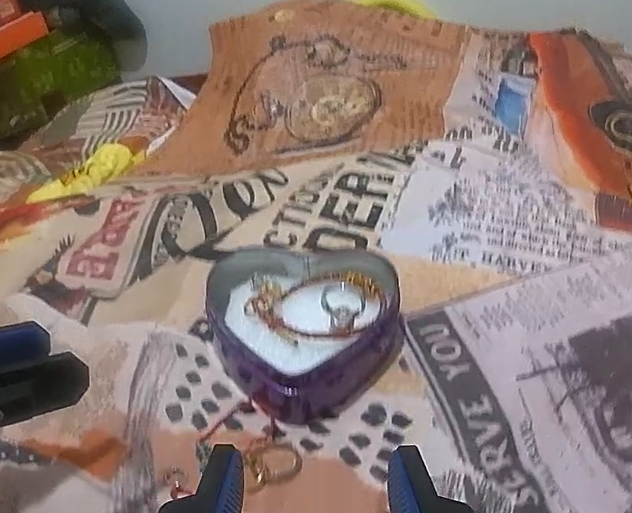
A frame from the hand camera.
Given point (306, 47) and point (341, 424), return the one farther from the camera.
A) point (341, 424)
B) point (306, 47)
B)
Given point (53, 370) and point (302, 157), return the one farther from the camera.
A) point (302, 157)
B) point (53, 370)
A)
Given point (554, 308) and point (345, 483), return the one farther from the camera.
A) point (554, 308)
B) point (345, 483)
A)
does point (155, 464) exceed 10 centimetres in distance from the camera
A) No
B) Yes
B)
